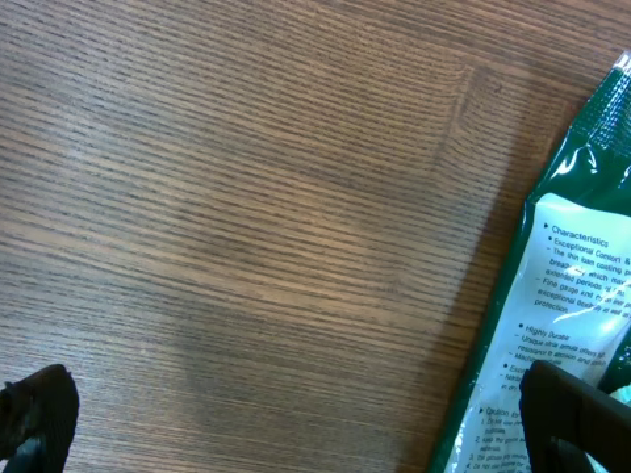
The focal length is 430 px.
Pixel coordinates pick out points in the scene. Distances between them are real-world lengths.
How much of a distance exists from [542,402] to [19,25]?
0.16 m

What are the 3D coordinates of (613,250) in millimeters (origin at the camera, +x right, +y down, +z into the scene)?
(100, 5, 146)

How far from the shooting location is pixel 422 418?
164 millimetres

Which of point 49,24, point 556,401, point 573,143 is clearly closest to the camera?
point 556,401

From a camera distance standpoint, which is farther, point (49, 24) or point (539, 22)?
point (539, 22)

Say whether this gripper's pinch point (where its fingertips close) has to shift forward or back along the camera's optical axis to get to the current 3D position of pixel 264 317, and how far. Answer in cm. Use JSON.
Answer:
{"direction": "forward", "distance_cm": 5.2}

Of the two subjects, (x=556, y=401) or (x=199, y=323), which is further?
(x=199, y=323)

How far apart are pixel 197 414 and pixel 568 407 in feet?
0.39

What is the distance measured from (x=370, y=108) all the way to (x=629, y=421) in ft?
0.34

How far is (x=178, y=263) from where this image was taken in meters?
0.14

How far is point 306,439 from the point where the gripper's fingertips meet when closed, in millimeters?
76

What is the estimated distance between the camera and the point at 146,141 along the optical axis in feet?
0.43

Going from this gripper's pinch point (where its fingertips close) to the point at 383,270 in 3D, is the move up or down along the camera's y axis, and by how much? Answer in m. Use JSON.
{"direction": "up", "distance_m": 0.022}

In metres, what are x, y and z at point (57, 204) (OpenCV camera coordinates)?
(-0.081, -0.010, 0.129)

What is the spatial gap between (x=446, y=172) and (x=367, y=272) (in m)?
0.04

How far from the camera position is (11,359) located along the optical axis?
13.7 cm

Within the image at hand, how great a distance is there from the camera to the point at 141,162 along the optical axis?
0.13 metres

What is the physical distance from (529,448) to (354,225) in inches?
3.15

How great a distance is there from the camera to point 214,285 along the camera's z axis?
142 millimetres

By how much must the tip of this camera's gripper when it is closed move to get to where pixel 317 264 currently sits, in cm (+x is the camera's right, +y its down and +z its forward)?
(0.5, -2.4, 5.0)

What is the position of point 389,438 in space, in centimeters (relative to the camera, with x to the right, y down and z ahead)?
(2.8, 7.7, 16.3)

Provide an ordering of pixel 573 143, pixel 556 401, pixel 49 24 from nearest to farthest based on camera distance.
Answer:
pixel 556 401 < pixel 49 24 < pixel 573 143

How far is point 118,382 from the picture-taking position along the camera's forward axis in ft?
0.47

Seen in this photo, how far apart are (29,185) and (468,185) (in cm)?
14.2

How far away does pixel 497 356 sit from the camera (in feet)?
0.48

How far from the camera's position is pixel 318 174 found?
5.50 inches

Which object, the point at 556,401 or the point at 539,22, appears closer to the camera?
the point at 556,401
